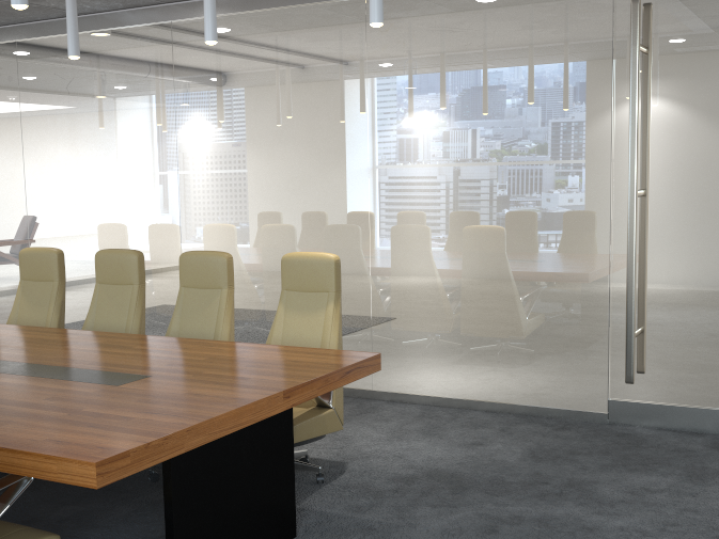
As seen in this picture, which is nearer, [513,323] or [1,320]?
[513,323]

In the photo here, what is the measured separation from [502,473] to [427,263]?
87.4 inches

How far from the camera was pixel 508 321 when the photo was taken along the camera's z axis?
7.47 m

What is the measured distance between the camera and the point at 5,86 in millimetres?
9767

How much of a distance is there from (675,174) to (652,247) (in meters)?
0.54

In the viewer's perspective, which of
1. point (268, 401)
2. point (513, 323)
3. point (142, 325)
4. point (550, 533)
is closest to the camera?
point (268, 401)

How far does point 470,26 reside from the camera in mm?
7385

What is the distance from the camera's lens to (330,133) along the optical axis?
8048mm

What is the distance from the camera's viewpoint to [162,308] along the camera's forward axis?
909 centimetres

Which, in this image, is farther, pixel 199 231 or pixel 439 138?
pixel 199 231

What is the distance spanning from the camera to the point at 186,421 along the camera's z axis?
12.9 ft

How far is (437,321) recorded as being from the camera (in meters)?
7.75

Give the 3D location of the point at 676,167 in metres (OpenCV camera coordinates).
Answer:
(2.26, -0.73, 6.81)

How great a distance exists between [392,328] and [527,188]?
164 centimetres

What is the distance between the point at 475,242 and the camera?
7.53 metres

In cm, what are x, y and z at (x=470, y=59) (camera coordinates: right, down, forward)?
(86, -163, 741)

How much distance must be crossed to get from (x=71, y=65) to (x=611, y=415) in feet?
19.9

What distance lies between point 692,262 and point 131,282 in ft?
13.3

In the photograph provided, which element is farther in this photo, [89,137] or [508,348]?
[89,137]

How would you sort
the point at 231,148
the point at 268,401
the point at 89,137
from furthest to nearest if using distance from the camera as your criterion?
the point at 89,137 > the point at 231,148 > the point at 268,401

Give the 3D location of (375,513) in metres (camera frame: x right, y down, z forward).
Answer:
(0.09, 1.38, 5.32)

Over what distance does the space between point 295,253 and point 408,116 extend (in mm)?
1952

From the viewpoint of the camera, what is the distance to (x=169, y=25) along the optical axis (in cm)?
872
